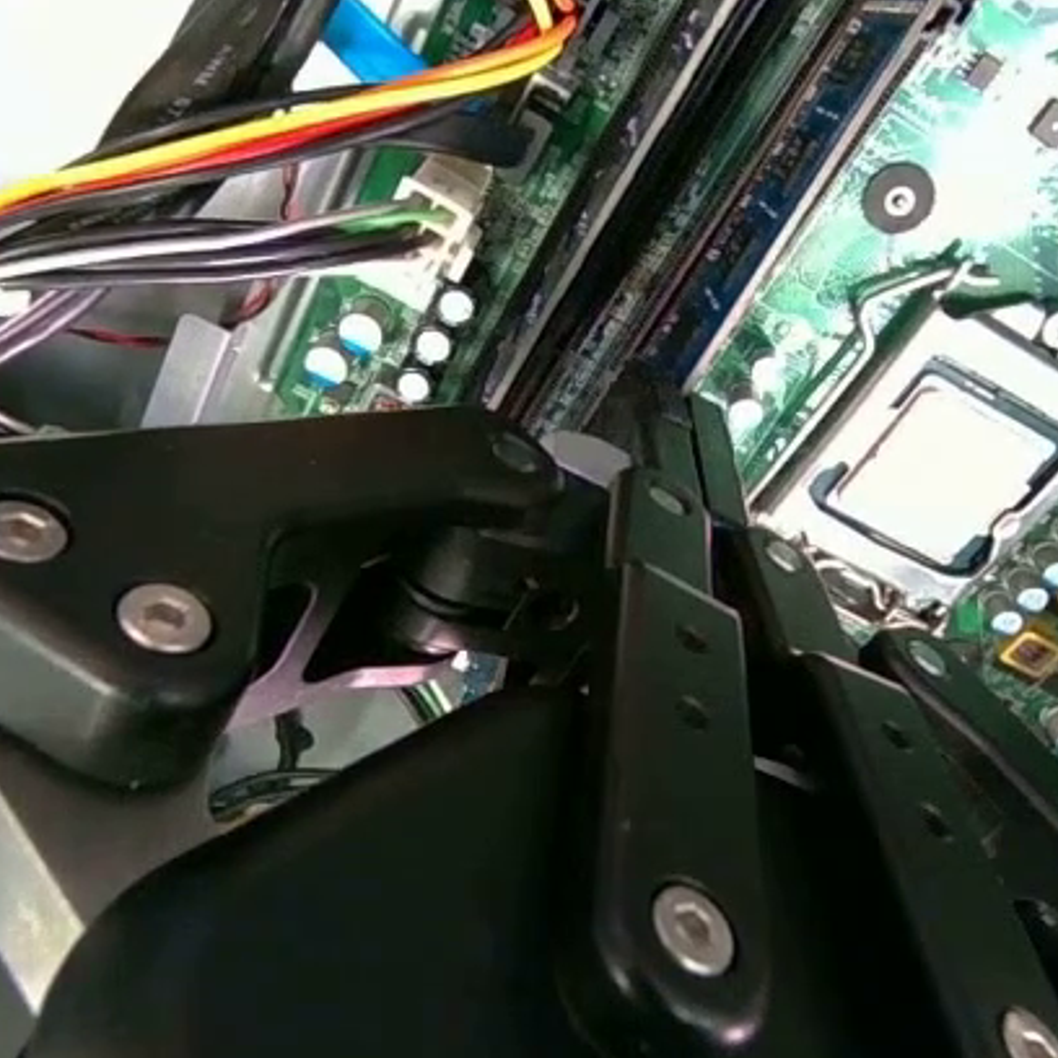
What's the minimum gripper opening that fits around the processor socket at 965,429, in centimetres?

Looks like 5.5 centimetres.

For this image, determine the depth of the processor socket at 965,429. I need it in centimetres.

The processor socket at 965,429 sits about 19.1 centimetres away.

